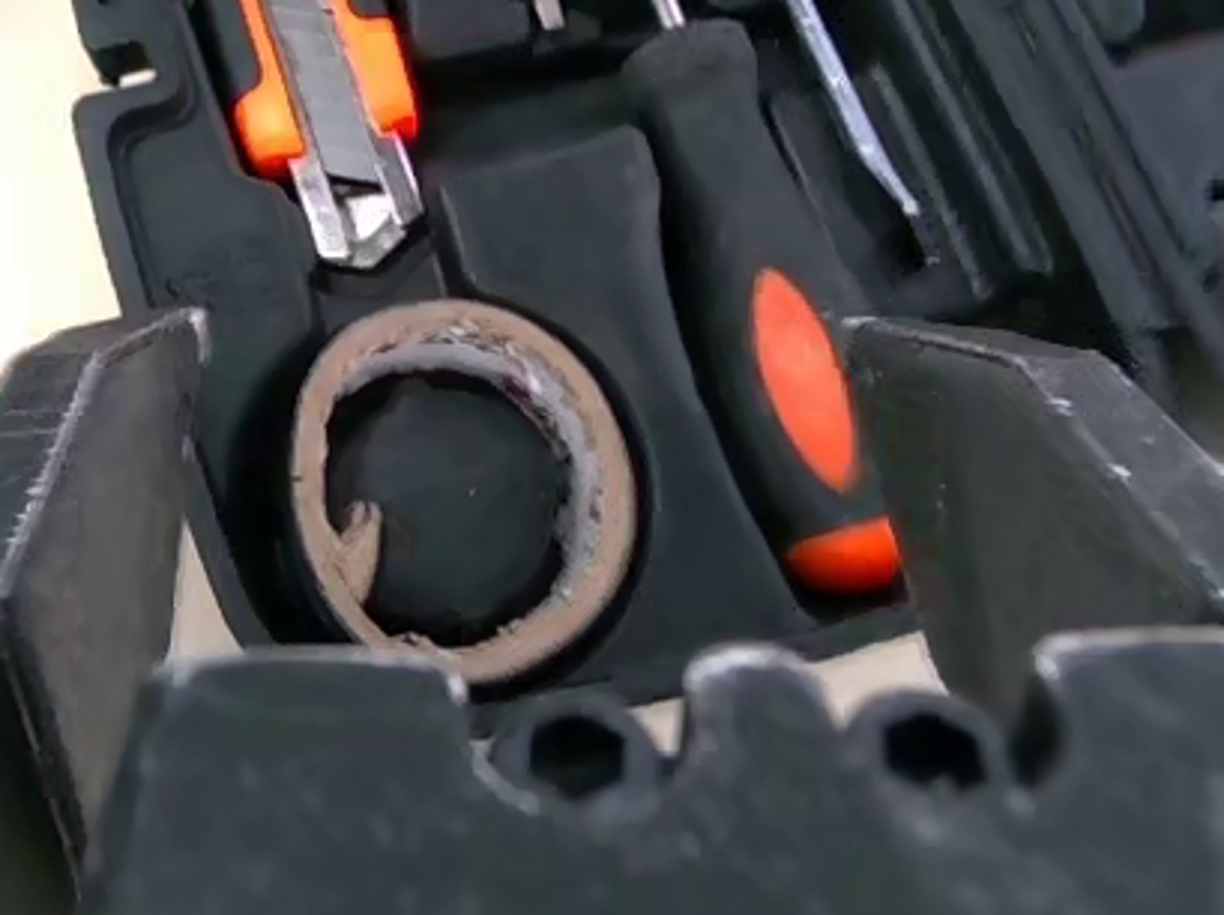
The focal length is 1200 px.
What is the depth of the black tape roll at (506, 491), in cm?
16.7
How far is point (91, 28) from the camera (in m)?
0.19
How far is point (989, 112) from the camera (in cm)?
19.4
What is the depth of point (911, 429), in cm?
9.6
